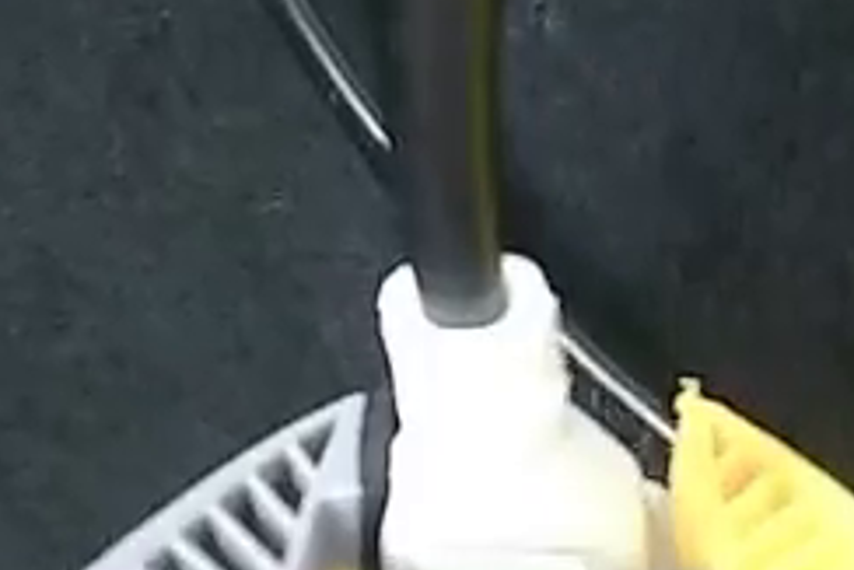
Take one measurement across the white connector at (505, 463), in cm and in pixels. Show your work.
True size: about 1.8 cm
Edges: (390, 463), (635, 463)
Size in pixels = 635 - 390 = 245 px
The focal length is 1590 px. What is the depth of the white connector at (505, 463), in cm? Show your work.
Depth = focal length * true size / size in pixels = 1590 * 1.8 / 245 = 11.7 cm
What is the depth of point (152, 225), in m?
0.174
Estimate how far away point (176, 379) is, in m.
0.165
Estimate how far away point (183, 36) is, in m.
0.186
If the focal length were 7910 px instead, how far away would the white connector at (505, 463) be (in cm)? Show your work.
Depth = focal length * true size / size in pixels = 7910 * 1.8 / 245 = 58.1 cm
